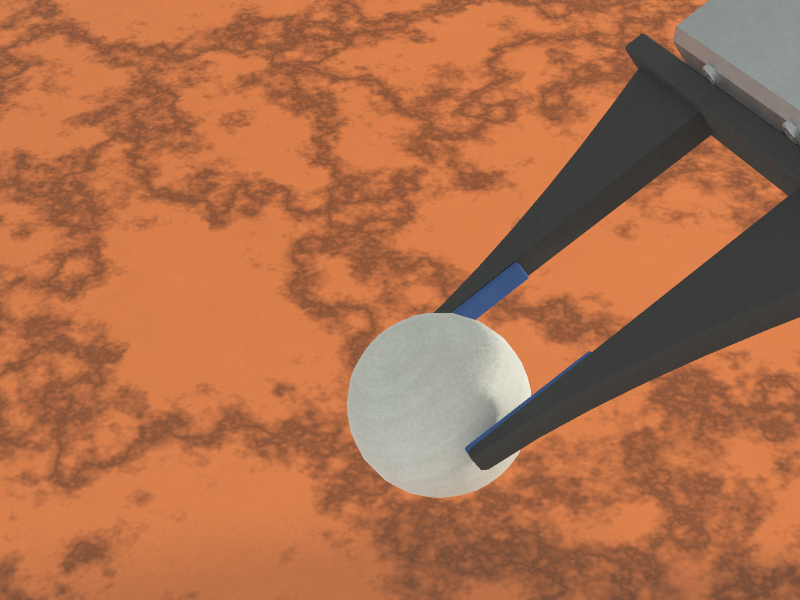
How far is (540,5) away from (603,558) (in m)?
0.493

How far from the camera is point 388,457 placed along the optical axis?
312 millimetres

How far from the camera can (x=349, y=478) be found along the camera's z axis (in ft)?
2.290

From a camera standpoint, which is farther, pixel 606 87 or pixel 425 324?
pixel 606 87

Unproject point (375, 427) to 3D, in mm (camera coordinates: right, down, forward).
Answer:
(-5, 26, 312)

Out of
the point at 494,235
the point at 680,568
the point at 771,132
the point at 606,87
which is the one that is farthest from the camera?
the point at 606,87

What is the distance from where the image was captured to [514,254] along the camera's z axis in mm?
341

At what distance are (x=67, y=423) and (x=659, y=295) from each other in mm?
312

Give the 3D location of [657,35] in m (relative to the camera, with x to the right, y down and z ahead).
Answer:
(0.171, -0.176, 1.003)

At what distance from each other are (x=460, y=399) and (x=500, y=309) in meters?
0.485

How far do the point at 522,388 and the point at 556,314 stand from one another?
1.550 feet

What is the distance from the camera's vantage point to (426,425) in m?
0.306

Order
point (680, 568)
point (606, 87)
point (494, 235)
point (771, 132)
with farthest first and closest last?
1. point (606, 87)
2. point (494, 235)
3. point (680, 568)
4. point (771, 132)

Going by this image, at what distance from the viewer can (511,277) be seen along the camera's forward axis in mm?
340

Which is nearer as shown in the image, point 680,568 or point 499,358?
point 499,358

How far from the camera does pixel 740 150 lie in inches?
12.88

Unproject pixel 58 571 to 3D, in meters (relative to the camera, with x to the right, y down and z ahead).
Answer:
(-0.149, 0.119, 0.658)

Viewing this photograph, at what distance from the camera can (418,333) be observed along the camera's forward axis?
0.314 metres

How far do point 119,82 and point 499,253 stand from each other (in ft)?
2.195

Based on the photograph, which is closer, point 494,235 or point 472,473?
point 472,473

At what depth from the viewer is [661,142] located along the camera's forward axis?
0.337 metres

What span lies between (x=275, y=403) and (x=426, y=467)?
433 millimetres

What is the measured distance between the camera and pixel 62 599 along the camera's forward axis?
646 millimetres
